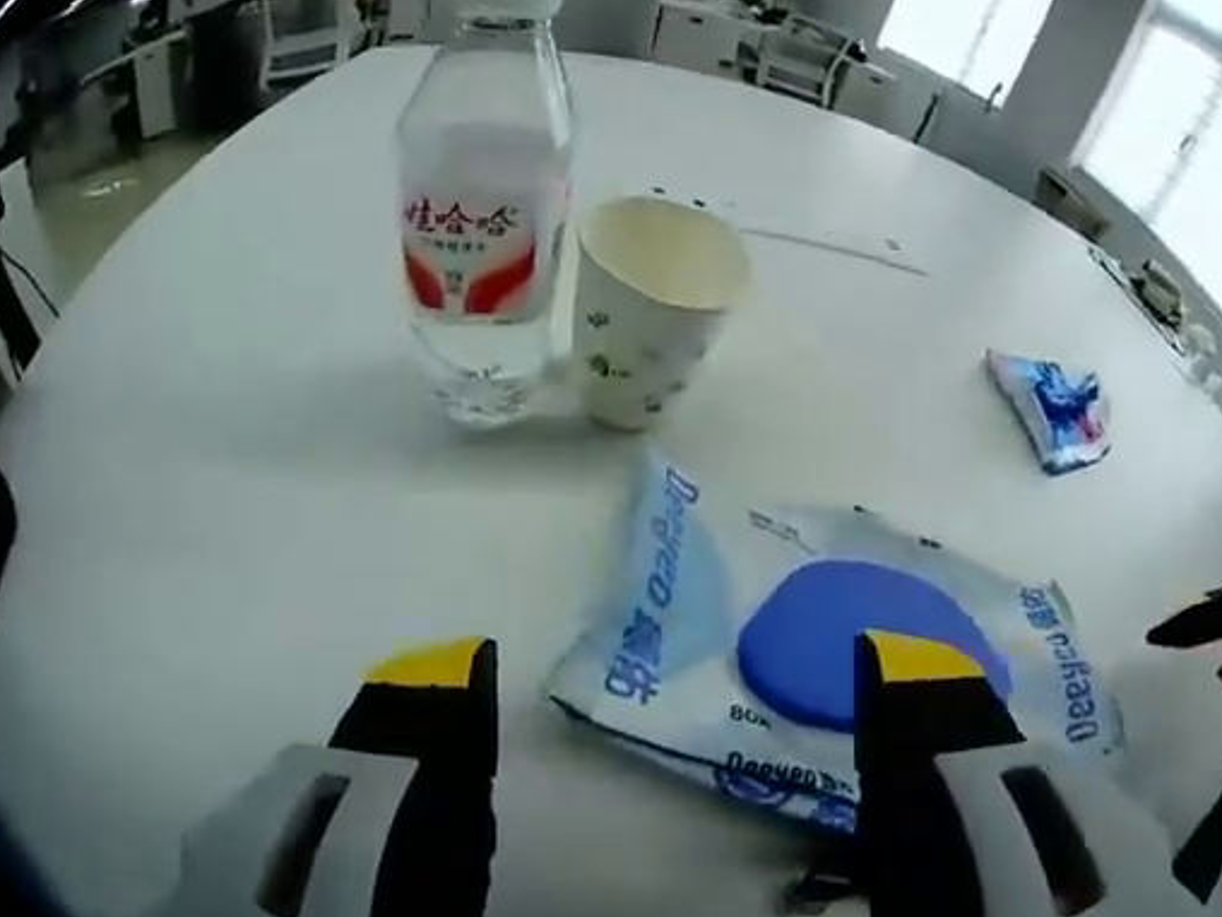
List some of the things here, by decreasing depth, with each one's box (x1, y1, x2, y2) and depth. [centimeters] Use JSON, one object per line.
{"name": "white office chair", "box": [755, 14, 854, 108], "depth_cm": 253.0}
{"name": "white office chair", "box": [652, 2, 743, 82], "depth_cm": 238.3}
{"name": "blue white tissue pack", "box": [986, 351, 1111, 477], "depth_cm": 31.4}
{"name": "paper cup", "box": [573, 197, 751, 431], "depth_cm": 20.1}
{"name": "blue white tissue pack", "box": [546, 450, 1123, 833], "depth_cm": 14.1}

